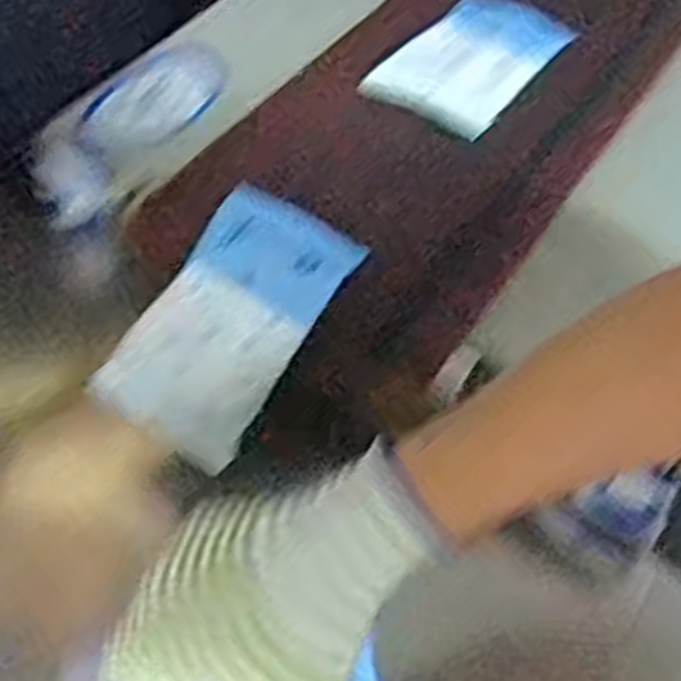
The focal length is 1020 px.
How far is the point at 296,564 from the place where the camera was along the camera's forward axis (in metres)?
0.387

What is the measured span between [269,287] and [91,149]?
7.20 inches

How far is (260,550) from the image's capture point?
399 mm

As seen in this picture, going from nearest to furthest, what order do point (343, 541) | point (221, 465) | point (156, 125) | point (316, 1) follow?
1. point (343, 541)
2. point (221, 465)
3. point (156, 125)
4. point (316, 1)

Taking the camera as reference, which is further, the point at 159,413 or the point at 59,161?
the point at 59,161

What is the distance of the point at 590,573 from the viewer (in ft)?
1.978

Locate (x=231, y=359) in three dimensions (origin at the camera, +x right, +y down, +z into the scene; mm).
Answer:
(-55, 9, 540)

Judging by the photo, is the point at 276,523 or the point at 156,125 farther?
the point at 156,125

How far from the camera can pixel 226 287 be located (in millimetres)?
546

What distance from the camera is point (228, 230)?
1.822 feet

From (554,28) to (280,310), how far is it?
29.9 centimetres

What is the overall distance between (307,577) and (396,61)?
391 mm

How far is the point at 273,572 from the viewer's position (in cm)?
38.8

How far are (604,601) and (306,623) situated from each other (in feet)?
0.934

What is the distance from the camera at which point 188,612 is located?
390mm

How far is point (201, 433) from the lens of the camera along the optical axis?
534 millimetres

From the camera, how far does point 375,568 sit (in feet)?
1.260

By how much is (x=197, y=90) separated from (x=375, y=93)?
0.395ft

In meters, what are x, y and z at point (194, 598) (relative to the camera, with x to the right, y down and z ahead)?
(-0.052, 0.093, 0.392)

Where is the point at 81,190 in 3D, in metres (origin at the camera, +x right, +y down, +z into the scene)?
(-0.164, -0.096, 0.664)

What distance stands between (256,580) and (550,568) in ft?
0.896

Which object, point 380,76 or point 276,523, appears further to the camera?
point 380,76

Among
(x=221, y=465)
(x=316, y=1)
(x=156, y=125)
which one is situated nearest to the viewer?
(x=221, y=465)
